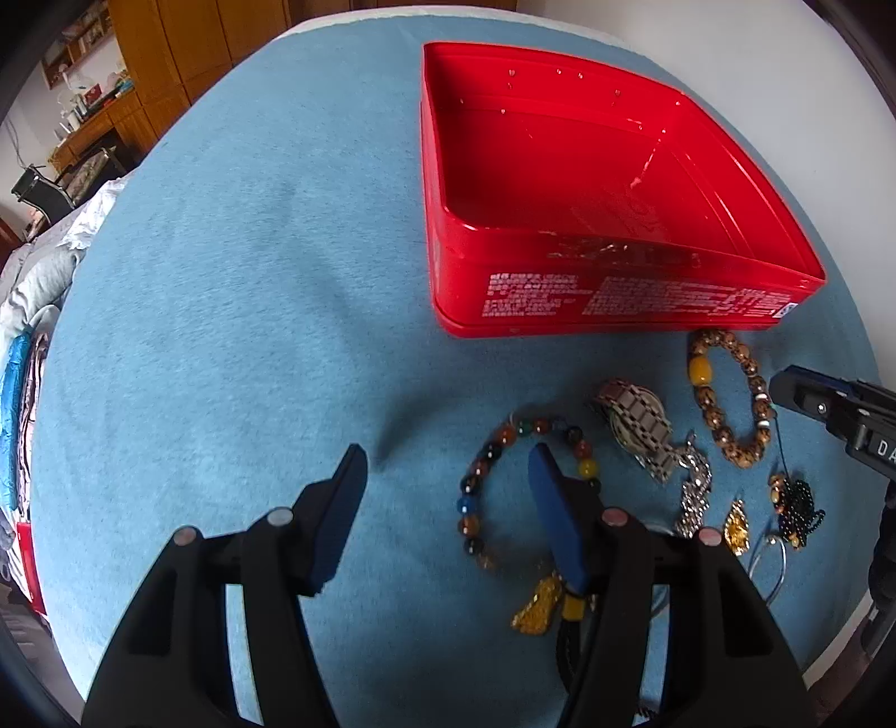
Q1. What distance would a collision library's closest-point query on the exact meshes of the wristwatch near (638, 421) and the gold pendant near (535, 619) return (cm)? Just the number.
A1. 5.7

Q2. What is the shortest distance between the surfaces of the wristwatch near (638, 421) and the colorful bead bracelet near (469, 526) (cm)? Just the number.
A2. 1.2

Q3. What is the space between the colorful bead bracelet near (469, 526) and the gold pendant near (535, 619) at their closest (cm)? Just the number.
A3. 1.8

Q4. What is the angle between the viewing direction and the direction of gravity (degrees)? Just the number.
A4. 23

